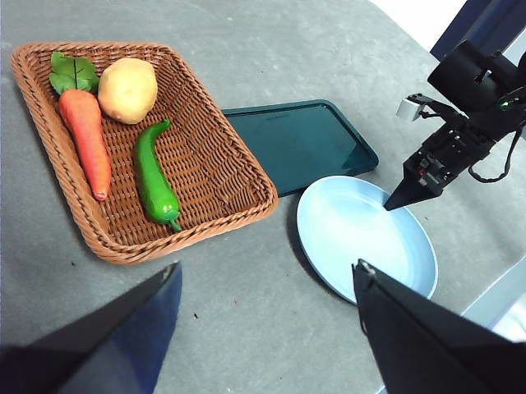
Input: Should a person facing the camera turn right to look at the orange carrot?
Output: yes
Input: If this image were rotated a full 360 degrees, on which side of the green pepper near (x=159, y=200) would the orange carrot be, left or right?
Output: left
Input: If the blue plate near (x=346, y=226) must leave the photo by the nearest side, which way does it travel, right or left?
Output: right
